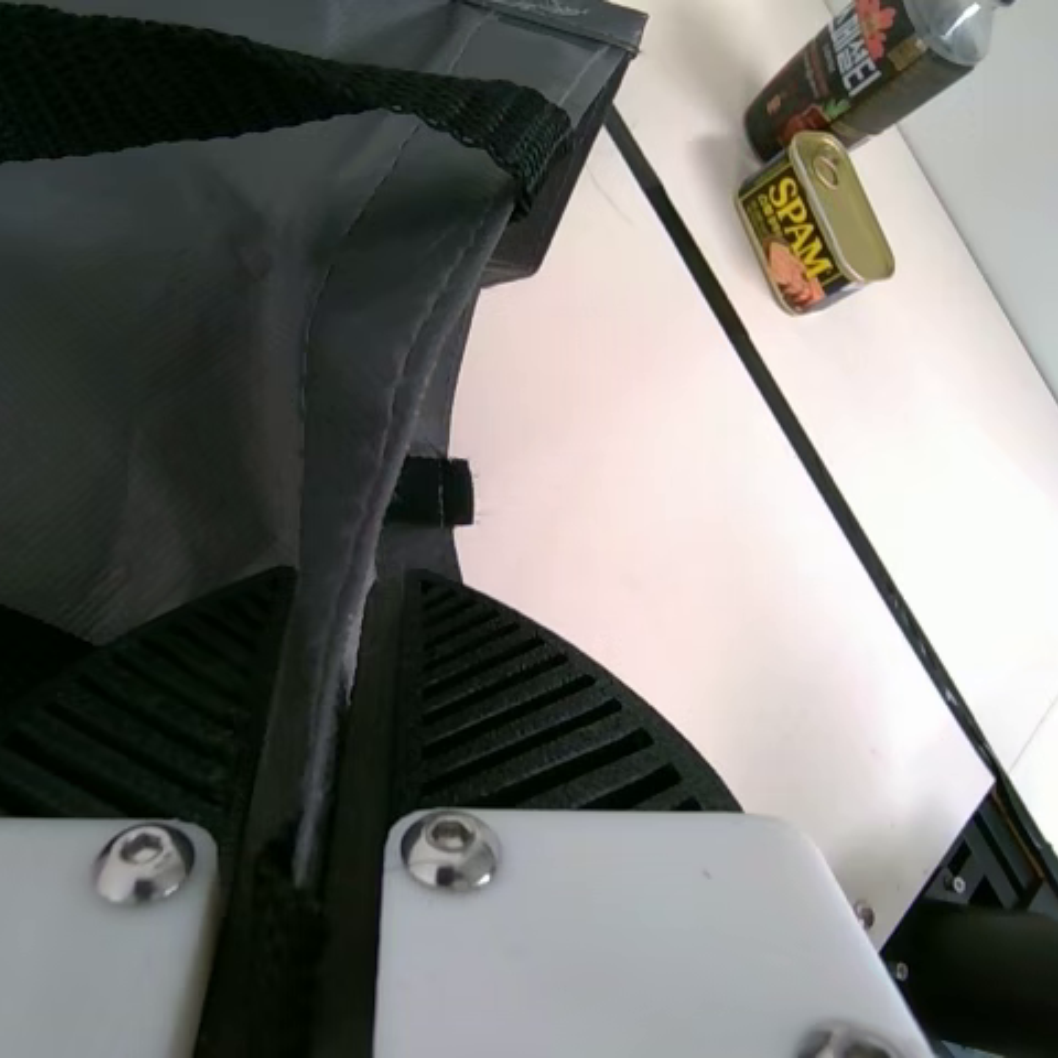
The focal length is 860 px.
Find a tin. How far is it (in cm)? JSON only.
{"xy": [818, 241], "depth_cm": 46.2}
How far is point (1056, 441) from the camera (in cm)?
61.8
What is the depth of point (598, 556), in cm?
37.9
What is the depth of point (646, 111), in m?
0.479
